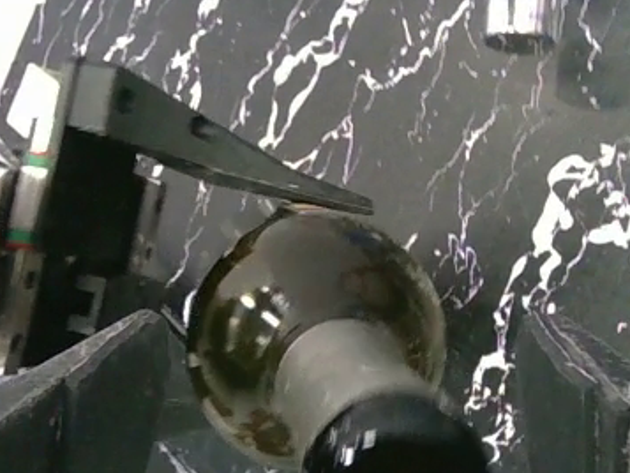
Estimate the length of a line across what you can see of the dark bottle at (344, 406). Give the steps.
Actual size ≈ 6.2 cm
Opposite edges: (282, 466), (442, 315)
Size in pixels = √((442 − 282)² + (466 − 315)²) = 220 px
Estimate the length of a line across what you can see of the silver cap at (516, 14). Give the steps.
Actual size ≈ 3.3 cm
Opposite edges: (486, 14), (560, 14)
Size in pixels = 560 − 486 = 74 px
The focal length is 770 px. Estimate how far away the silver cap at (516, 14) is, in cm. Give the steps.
Distance from the camera = focal length × actual size ÷ size in pixels = 770 × 3.3 ÷ 74 = 34.3 cm
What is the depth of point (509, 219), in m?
0.389
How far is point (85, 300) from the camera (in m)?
0.272
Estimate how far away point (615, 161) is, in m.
0.361
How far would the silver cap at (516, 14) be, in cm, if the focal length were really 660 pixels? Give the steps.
Distance from the camera = focal length × actual size ÷ size in pixels = 660 × 3.3 ÷ 74 = 29.4 cm
